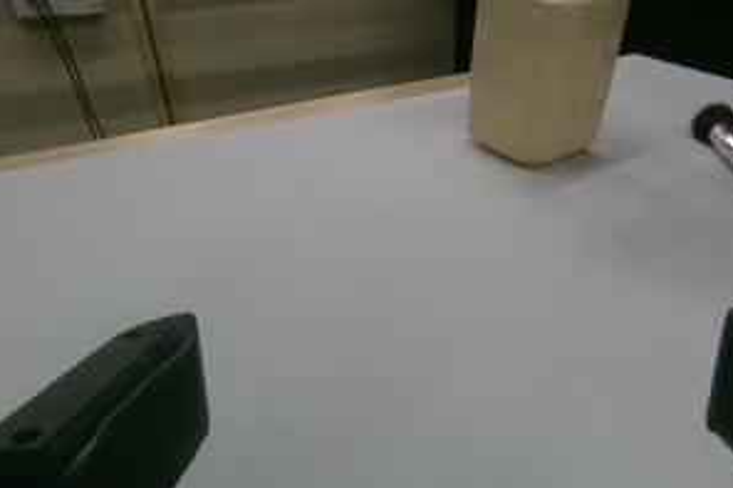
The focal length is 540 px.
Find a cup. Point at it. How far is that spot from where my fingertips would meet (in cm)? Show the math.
Where the fingertips would meet: pixel (453, 328), depth ≈ 11.2 cm
Cup: pixel (546, 75), depth ≈ 33.8 cm
Ahead = object depth − fingertip depth = 33.8 − 11.2 = 22.6 cm
Right of the fingertips ≈ 8.1 cm
Down from the fingertips ≈ -14.7 cm
Total distance = √(ahead² + right² + down²) = √(22.6² + 8.1² + (-14.7)²) = 28.2 cm
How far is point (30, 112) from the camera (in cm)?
119.7
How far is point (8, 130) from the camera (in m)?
1.189
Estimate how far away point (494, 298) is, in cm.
26.1
